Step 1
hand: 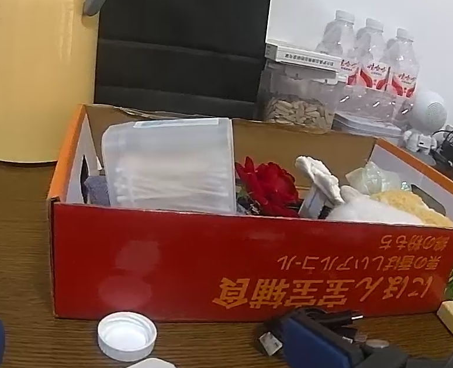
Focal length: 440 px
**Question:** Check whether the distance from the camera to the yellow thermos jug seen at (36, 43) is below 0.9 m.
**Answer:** yes

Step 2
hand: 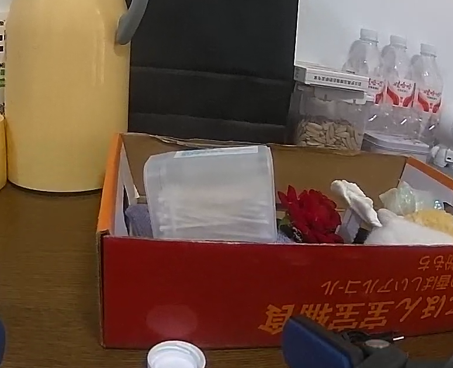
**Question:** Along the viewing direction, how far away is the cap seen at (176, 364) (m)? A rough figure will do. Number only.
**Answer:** 0.21

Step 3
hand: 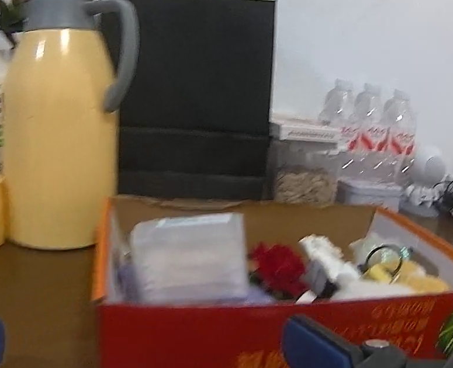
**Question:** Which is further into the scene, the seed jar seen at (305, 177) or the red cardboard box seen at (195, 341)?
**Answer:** seed jar

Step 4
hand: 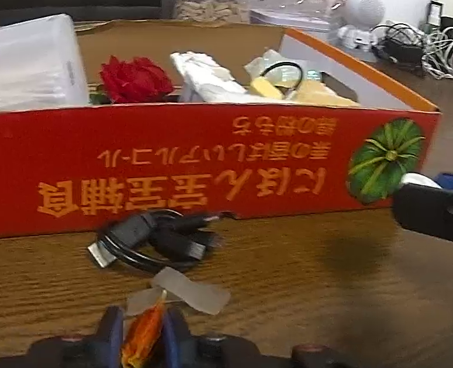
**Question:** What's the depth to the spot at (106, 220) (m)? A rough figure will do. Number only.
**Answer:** 0.21

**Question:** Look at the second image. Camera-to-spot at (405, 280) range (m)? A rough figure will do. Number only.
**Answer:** 0.24

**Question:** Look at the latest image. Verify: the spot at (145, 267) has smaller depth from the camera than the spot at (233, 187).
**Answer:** yes

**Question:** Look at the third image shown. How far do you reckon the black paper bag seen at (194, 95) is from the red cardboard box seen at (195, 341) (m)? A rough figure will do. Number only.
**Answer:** 0.43

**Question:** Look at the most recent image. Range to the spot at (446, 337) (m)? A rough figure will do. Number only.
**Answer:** 0.19

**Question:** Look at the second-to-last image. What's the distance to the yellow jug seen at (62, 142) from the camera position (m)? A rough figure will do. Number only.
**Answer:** 0.45

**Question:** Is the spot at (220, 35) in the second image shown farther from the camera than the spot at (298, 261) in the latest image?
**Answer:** yes

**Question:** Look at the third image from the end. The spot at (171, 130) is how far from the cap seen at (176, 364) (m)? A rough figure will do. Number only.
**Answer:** 0.42

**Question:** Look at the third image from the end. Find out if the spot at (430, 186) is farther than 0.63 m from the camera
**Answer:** no

